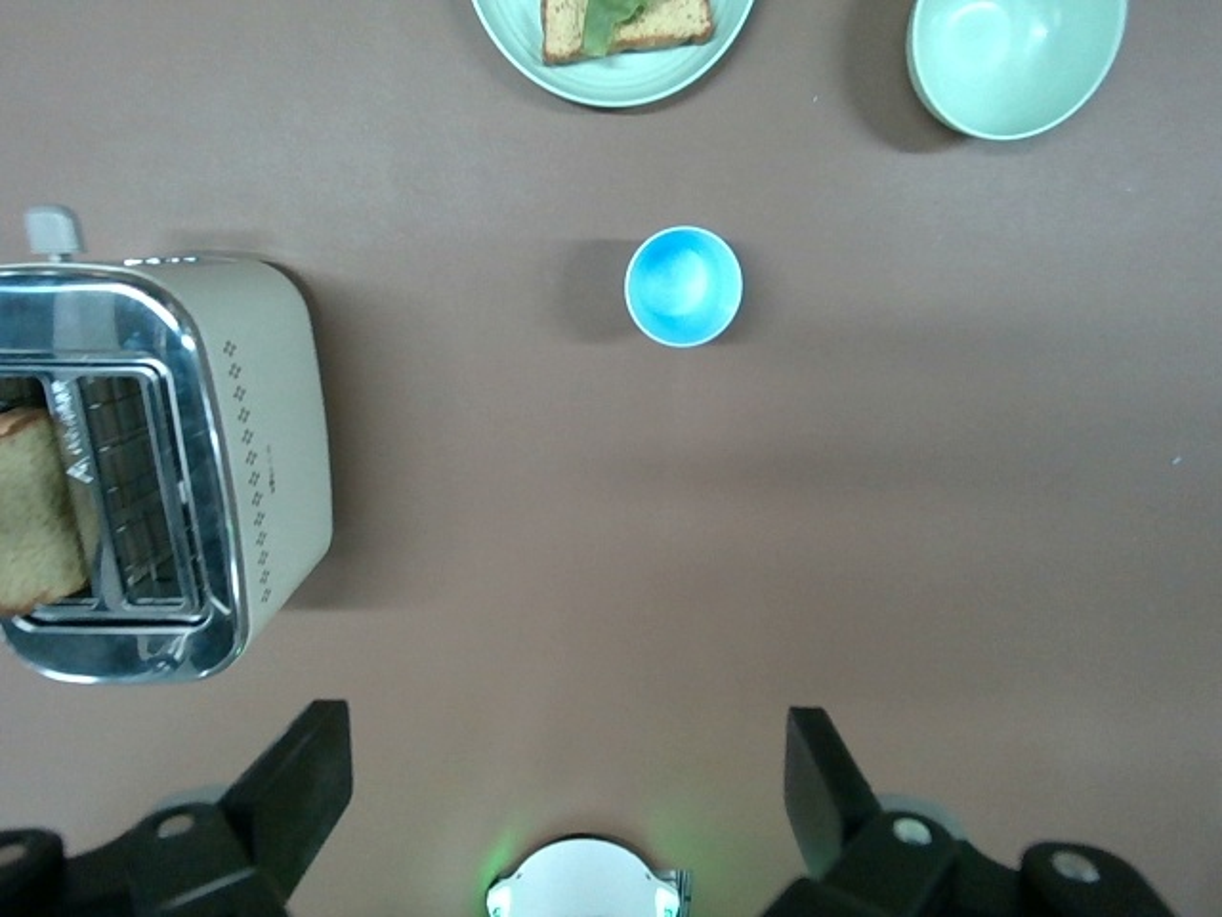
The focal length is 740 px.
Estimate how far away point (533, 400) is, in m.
0.59
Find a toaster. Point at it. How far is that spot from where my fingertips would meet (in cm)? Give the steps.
Where the fingertips would meet: pixel (570, 746), depth ≈ 16.4 cm
Toaster: pixel (172, 367), depth ≈ 39.6 cm
Forward = object depth − fingertip depth = 39.6 − 16.4 = 23.2 cm
Right of the fingertips ≈ -22.9 cm
Down from the fingertips ≈ -11.6 cm
Straight-line distance = √(forward² + right² + down²) = √(23.2² + (-22.9)² + (-11.6)²) = 34.6 cm
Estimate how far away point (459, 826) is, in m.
0.71
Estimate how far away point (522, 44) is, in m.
0.50
